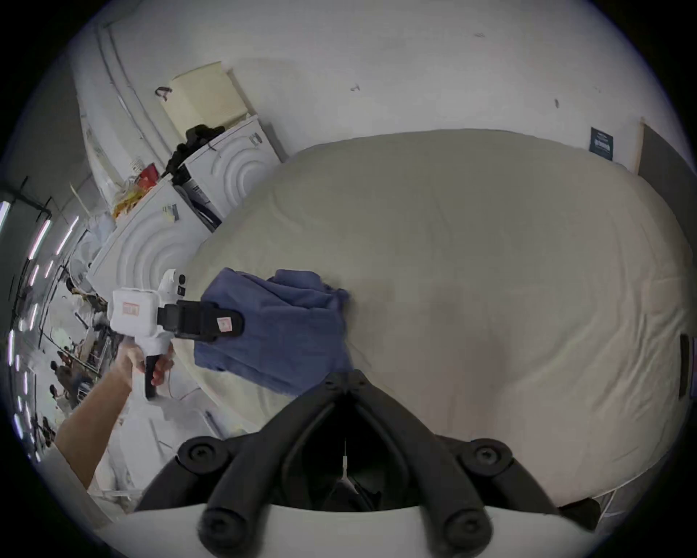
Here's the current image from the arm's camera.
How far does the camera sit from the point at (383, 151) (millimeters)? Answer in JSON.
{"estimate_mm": 667}
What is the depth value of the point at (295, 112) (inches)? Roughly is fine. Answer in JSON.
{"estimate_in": 37}
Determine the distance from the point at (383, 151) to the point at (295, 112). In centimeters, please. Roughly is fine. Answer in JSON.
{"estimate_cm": 74}
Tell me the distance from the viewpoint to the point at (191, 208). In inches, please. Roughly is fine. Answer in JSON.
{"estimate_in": 29}
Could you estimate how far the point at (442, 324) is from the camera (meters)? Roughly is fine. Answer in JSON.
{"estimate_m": 0.25}
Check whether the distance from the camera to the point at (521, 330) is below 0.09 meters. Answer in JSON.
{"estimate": false}
